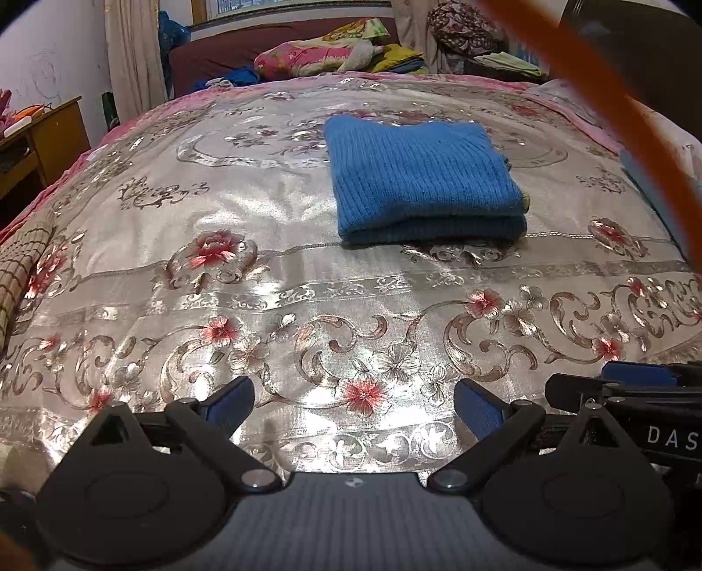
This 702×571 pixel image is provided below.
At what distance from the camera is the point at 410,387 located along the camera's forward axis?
0.177m

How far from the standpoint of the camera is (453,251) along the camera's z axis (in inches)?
10.09

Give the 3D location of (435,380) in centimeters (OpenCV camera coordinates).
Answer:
(4.6, 4.3, 17.9)

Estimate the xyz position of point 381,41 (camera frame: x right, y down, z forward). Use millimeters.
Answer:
(165, -1578, 1503)

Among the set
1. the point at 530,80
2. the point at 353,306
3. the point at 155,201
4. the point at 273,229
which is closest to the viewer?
the point at 353,306

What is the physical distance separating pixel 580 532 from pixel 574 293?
9.32 inches

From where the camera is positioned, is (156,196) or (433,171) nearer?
(433,171)

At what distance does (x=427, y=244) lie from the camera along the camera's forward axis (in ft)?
0.860

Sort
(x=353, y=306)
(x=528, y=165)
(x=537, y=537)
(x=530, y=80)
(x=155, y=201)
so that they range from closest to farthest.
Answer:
(x=537, y=537), (x=353, y=306), (x=155, y=201), (x=528, y=165), (x=530, y=80)

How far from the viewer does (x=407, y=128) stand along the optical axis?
32.1 centimetres

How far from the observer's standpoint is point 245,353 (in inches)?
7.72

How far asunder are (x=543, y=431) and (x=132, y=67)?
2.615 metres

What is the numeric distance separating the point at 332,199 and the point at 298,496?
29.5cm

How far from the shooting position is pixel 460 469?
6.2cm

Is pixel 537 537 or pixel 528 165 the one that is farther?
pixel 528 165

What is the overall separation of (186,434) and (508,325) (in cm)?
19.8

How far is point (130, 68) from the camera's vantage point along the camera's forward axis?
138.1cm

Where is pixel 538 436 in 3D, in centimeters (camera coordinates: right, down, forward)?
(5.4, 3.9, 7.9)

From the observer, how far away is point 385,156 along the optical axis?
0.863 feet

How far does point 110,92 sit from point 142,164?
7.120ft

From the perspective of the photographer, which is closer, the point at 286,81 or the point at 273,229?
the point at 273,229

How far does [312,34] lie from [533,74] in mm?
1377

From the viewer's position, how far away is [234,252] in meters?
0.260
